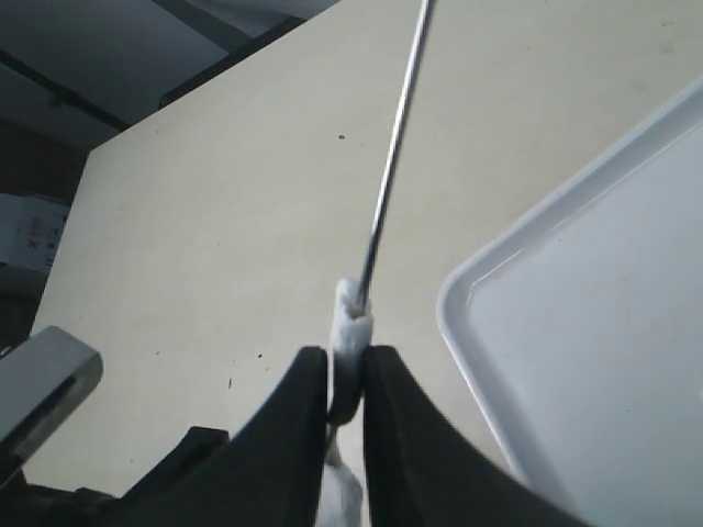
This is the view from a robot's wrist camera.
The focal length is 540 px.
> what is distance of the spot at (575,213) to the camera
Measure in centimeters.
about 31.7 centimeters
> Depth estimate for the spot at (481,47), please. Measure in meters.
about 0.421 meters
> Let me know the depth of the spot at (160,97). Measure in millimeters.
about 1450 millimeters
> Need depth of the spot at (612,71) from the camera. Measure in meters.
about 0.337 meters
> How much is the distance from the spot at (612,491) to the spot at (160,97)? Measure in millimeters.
about 1436 millimeters
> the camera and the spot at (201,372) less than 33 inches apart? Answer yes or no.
yes
